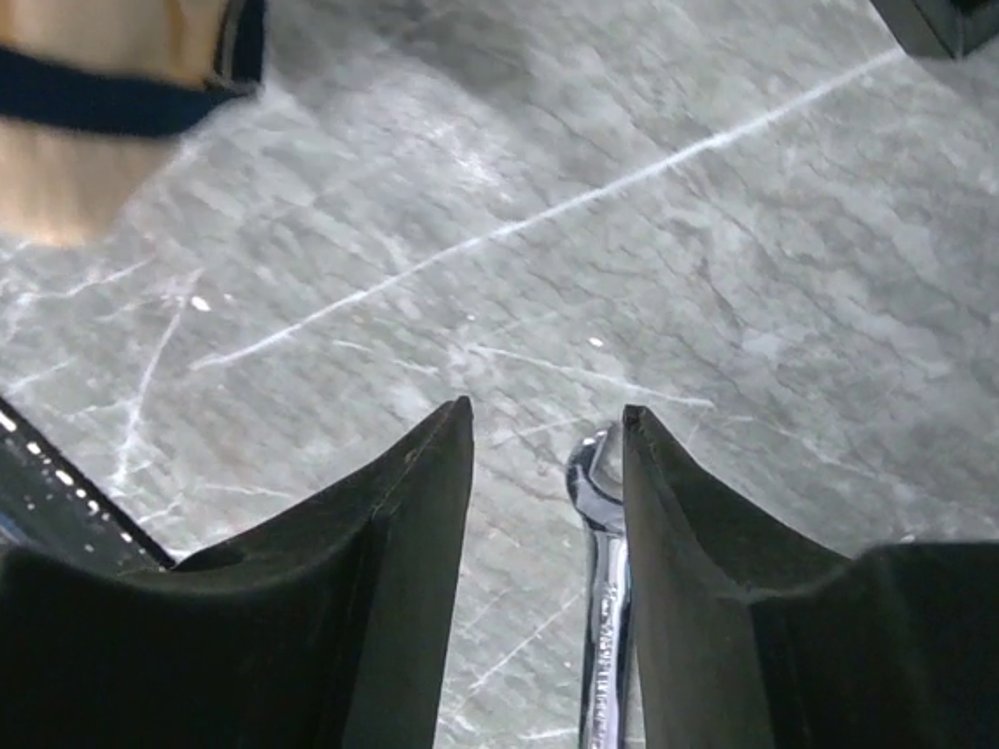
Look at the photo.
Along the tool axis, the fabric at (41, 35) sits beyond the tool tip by 6cm.
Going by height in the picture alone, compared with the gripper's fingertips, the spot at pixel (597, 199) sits higher.
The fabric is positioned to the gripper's left.
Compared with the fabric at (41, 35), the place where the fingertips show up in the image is lower.
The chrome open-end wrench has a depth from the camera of 29cm.
